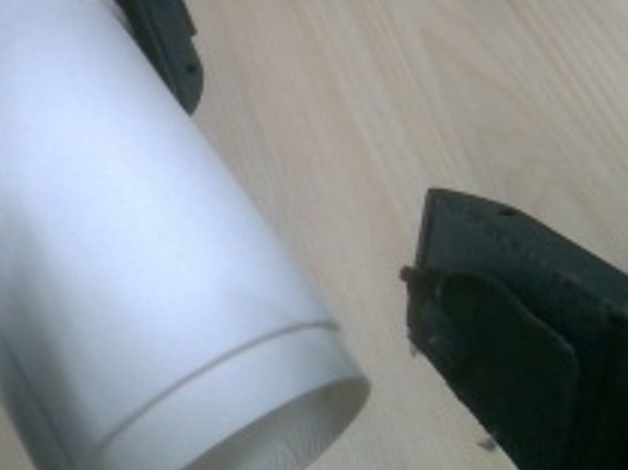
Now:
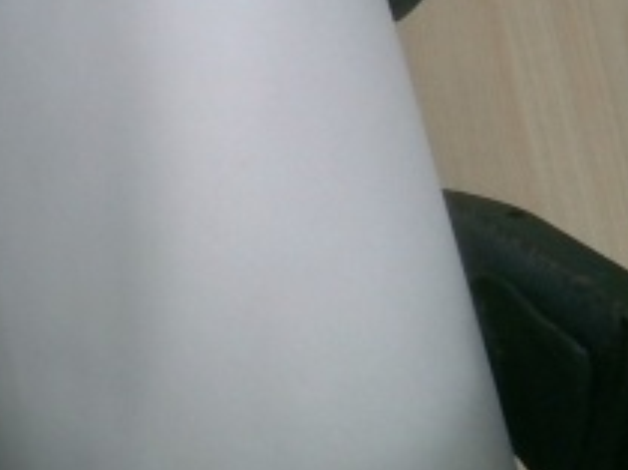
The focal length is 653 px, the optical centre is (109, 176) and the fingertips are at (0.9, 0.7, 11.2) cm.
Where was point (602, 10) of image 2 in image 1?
[401, 27]
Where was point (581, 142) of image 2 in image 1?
[404, 129]
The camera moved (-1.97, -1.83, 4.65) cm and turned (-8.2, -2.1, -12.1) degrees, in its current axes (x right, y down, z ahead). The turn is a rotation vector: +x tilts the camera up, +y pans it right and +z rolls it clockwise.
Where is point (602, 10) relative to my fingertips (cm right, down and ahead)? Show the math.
In image 1: (401, 27)
Lens distortion: small
Corrected for the turn = (401, 27) rotated by (8.2, 2.1, 12.1) degrees = (478, -6)
Shift in x = 478 - 602 = -124 px
Pixels from centre = 478 - 109 = 369 px
Depth = (focal length * move right - pixels from centre * move ahead) / shift = (653 * (-1.97) - 369 * 4.65) / (-124) = (-1286.41 - 1715.85) / (-124) = -3002.26 / (-124) = 24.2 cm
Right of the camera ~ 18.5 cm
Down from the camera ~ -6.2 cm
Offset = (right, down, depth) - fingertips = (18.5, -6.2, 24.2) - (0.9, 0.7, 11.2) = (17.6, -6.9, 13.0) cm
Between the fingers? no
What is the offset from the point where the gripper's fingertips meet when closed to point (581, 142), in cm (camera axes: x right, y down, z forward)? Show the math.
In image 1: (404, 129)
Lens distortion: small
Corrected for the turn = (404, 129) rotated by (8.2, 2.1, 12.1) degrees = (451, 101)
Shift in x = 451 - 581 = -130 px
Pixels from centre = 451 - 109 = 342 px
Depth = (focal length * move right - pixels from centre * move ahead) / shift = (653 * (-1.97) - 342 * 4.65) / (-130) = (-1286.41 - 1590.3) / (-130) = -2876.71 / (-130) = 22.1 cm
Right of the camera ~ 16.1 cm
Down from the camera ~ -1.2 cm
Offset = (right, down, depth) - fingertips = (16.1, -1.2, 22.1) - (0.9, 0.7, 11.2) = (15.2, -1.9, 10.9) cm
Between the fingers? no
